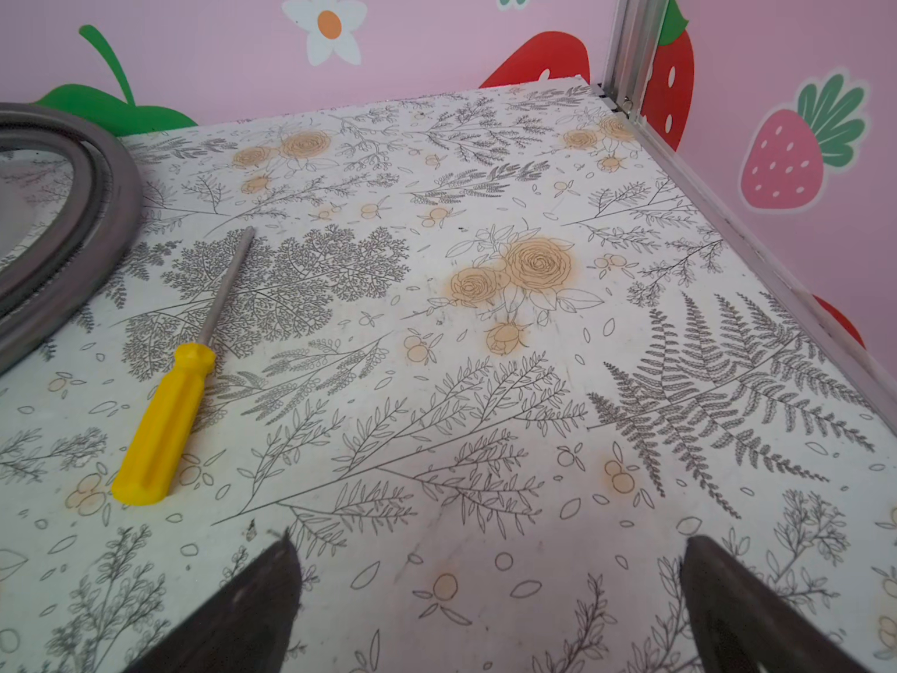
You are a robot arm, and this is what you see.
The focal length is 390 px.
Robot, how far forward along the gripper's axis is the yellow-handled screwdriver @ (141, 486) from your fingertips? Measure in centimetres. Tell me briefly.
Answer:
Around 5.3 centimeters forward.
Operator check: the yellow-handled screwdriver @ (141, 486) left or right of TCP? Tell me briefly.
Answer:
Left, no doubt.
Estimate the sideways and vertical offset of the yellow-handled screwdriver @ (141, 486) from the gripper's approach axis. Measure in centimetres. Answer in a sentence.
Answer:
Go 14.1 centimeters left and 3.0 centimeters down.
